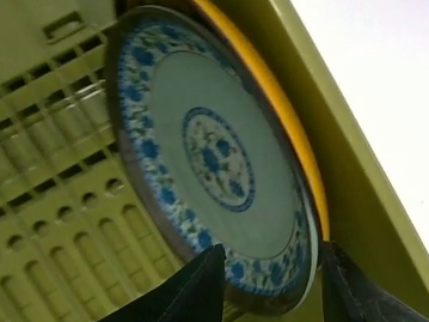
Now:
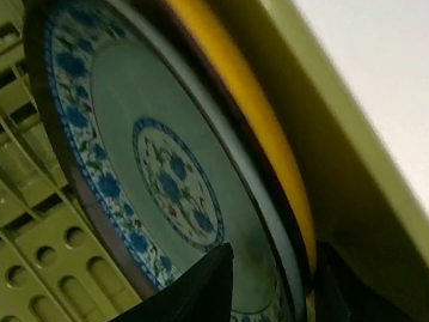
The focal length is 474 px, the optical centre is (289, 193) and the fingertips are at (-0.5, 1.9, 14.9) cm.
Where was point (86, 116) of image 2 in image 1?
[142, 94]
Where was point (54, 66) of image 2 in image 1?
[127, 54]
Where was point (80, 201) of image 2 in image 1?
[122, 158]
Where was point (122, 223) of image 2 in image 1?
[156, 179]
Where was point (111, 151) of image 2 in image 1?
[158, 123]
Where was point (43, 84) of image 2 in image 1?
[113, 67]
